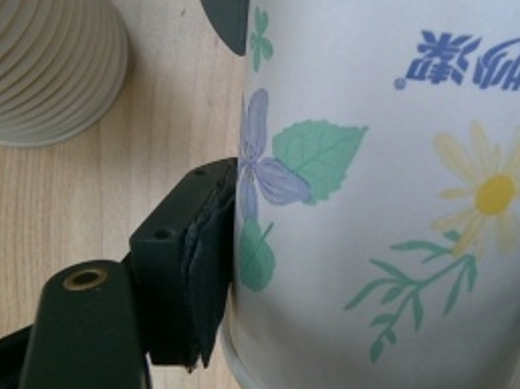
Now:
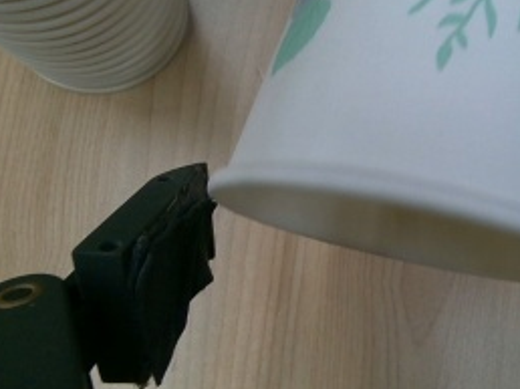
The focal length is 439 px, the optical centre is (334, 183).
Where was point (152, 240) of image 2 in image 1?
on the gripper
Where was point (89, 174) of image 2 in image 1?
[40, 234]
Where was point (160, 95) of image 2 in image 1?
[107, 140]
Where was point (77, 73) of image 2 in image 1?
[9, 132]
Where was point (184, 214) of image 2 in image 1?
on the gripper
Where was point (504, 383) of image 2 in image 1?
out of view
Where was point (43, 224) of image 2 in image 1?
out of view
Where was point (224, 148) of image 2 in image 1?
hidden
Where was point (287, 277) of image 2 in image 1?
hidden
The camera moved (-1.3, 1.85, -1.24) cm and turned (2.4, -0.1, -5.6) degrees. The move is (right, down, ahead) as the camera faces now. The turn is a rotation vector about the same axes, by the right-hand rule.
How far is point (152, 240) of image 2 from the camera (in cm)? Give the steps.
Same point in image 1: it moves with the camera, so can't triangulate
Depth by eye ~ 6.9 cm
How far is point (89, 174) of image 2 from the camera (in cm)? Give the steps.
Same point in image 1: (40, 234)
Lens distortion: small
Corrected for the turn = (40, 234) rotated by (-2.4, 0.1, 5.6) degrees = (35, 224)
Disparity in x = 35 - 89 = -54 px
Pixels from centre = 35 - 334 = -299 px
Depth = (focal length * move right - pixels from centre * move ahead) / disparity = (439 * (-1.3) - (-299) * (-1.24)) / (-54) = (-570.7 - 370.76) / (-54) = -941.46 / (-54) = 17.4 cm
